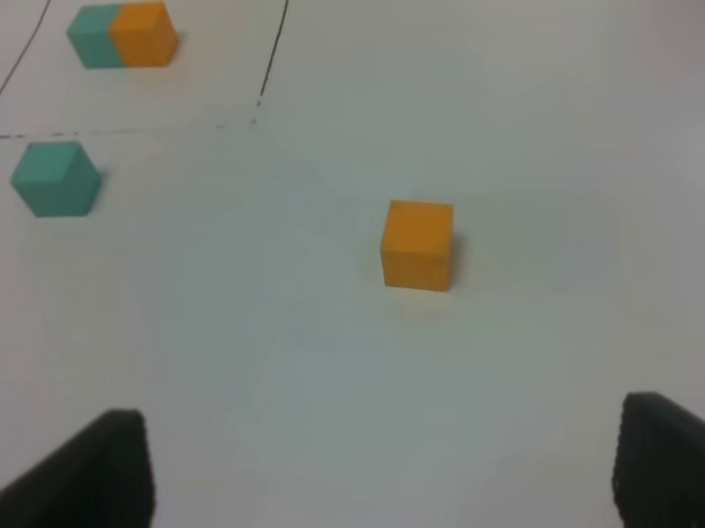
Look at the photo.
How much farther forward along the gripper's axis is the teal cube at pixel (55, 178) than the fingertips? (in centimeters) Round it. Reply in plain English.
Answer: Along the tool axis, the teal cube at pixel (55, 178) sits beyond the tool tip by 36cm.
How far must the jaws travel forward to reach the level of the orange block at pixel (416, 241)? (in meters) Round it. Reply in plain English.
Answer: Along where the gripper points, the separation between its tips and the orange block at pixel (416, 241) is 0.27m.
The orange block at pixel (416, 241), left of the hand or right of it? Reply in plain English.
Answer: The orange block at pixel (416, 241) is positioned to the gripper's right.
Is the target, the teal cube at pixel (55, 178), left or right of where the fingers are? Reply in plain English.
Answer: Relative to the gripper, the teal cube at pixel (55, 178) is on the left.
